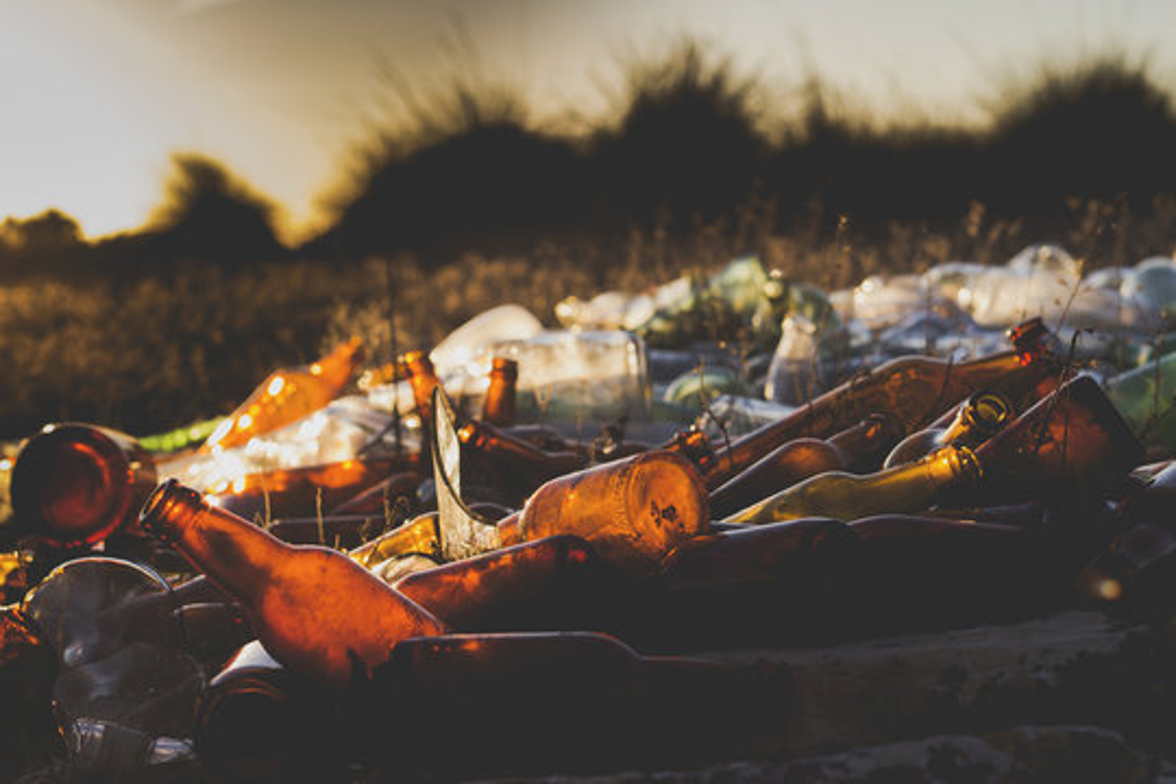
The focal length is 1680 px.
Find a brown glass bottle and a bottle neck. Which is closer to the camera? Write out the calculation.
Brown glass bottle: pixel (900, 397), depth ~ 112.3 cm
Bottle neck: pixel (212, 539), depth ~ 85.5 cm
Compare the depths: 85.5 < 112.3
Closer: bottle neck
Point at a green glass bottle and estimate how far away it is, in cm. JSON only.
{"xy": [867, 491], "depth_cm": 91.6}
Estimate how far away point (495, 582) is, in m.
0.852
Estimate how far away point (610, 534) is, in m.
0.877
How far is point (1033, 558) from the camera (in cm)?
85.9
